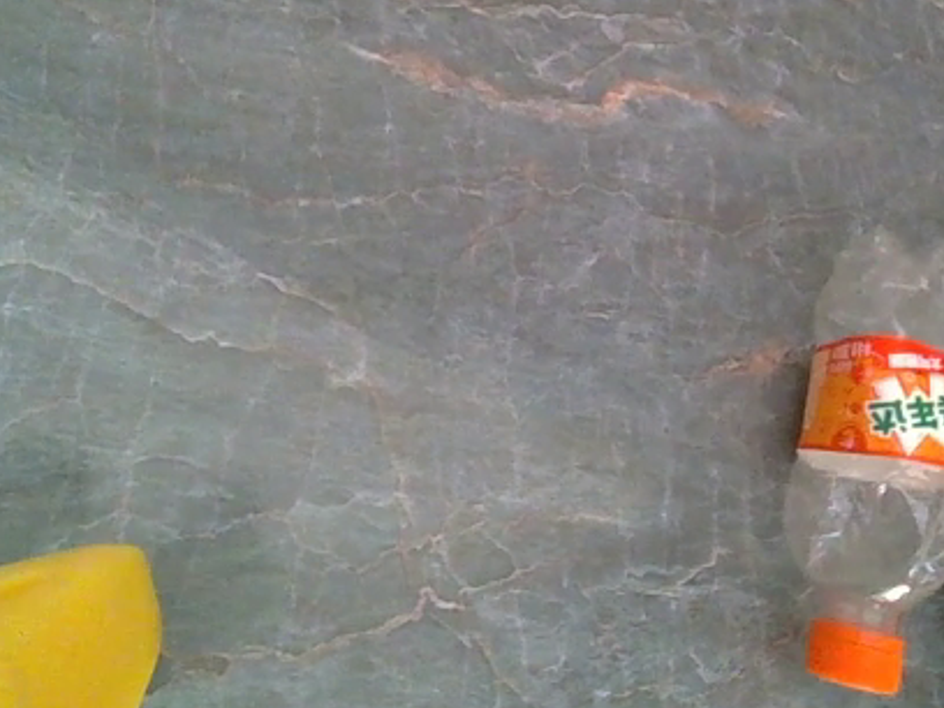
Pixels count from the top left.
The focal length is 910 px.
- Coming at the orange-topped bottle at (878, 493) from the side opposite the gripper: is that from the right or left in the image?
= right
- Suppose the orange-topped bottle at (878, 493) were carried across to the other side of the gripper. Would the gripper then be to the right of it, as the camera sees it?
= yes
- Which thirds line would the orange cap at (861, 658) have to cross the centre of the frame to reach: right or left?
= left
